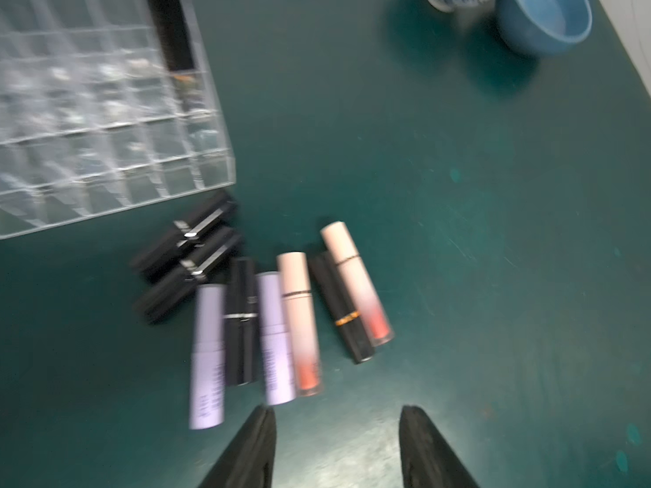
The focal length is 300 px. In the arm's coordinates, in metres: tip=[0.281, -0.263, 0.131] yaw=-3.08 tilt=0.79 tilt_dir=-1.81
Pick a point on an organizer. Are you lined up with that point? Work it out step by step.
Organizer: pixel (71, 116)
Going straight down, the gripper lands at: (292, 383)
Offset right in the image ≈ -0.157 m
Offset up in the image ≈ 0.165 m
Image right, in the arm's axes = (cos(yaw), sin(yaw)) = (cos(-3.08), sin(-3.08)) = (-0.998, -0.062)
Image up, in the arm's axes = (-sin(yaw), cos(yaw)) = (0.062, -0.998)
Move = offset right · image right + offset up · image up = -0.157 · (-0.998, -0.062) + 0.165 · (0.062, -0.998) = (0.167, -0.155) m
Target = tip + move = (0.281, -0.263) + (0.167, -0.155) = (0.448, -0.418) m
Length of the move = √(0.167² + (-0.155)²) = 0.228 m
Lined up (within 0.02 m)? 0.228 ≥ 0.02, so no
